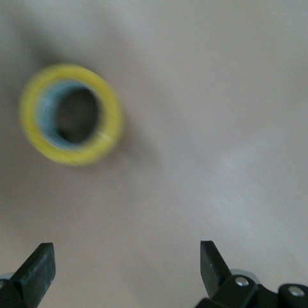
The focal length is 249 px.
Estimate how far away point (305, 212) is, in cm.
33.9
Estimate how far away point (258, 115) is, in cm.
32.5
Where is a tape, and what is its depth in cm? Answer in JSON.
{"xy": [72, 115], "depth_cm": 32.3}
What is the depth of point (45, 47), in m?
0.311
